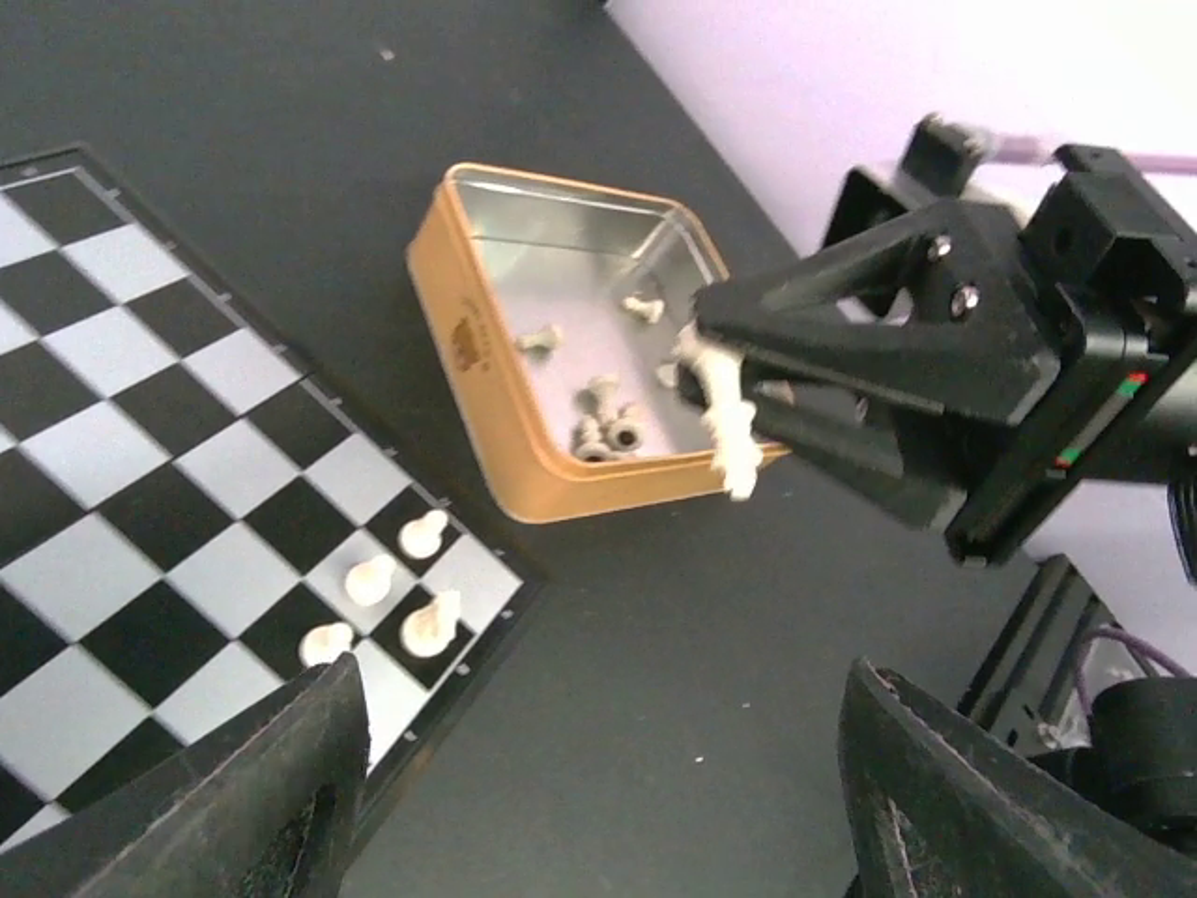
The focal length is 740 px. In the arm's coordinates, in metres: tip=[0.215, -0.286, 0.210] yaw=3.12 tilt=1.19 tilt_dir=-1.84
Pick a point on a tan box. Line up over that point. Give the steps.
Tan box: at (490, 356)
Going straight down, the gripper lands at: (276, 891)
Gap right in the picture ~ 0.027 m
Gap up in the picture ~ 0.216 m
Picture right, in the arm's axes = (cos(yaw), sin(yaw)) = (cos(3.12), sin(3.12)) = (-1.000, 0.022)
Picture up, in the arm's axes = (-sin(yaw), cos(yaw)) = (-0.022, -1.000)
Move = gap right * picture right + gap up * picture up = 0.027 * (-1.000, 0.022) + 0.216 * (-0.022, -1.000) = (-0.032, -0.215) m
Target = tip + move = (0.215, -0.286) + (-0.032, -0.215) = (0.183, -0.501) m
Length of the move = sqrt((-0.032)**2 + (-0.215)**2) = 0.217 m
Lined up before the move (within 0.02 m)? 0.217 >= 0.02, so no
